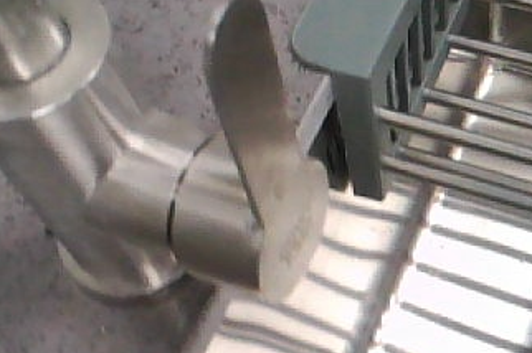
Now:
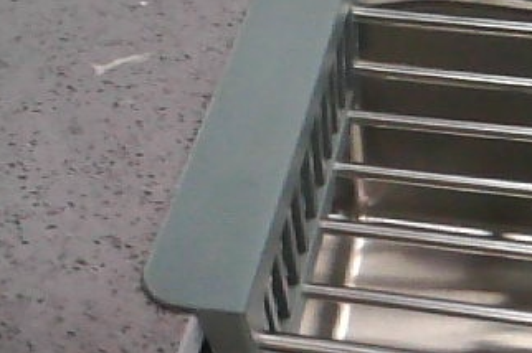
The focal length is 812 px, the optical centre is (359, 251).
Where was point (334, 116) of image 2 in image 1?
out of view
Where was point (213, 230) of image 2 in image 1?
[355, 6]
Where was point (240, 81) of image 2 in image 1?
out of view
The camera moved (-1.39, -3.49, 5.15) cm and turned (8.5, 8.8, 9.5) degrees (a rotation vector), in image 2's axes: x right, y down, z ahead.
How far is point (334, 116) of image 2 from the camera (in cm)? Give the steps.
Same point in image 1: out of view, so can't triangulate
Depth by eye: about 35.5 cm
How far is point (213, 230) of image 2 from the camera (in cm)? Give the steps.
Same point in image 1: (355, 6)
Lens distortion: small
Without the rotation = (355, 6) rotated by (-8.5, -8.8, -9.5) degrees = (202, 144)
Parallax in y = 144 - 230 = -86 px
Pixels from centre = 144 - 251 = -107 px
Depth = (focal length * move down - pixels from centre * move ahead) / parallax = (812 * (-3.49) - (-107) * 5.15) / (-86) = (-2833.88 - (-551.05)) / (-86) = -2282.83 / (-86) = 26.5 cm
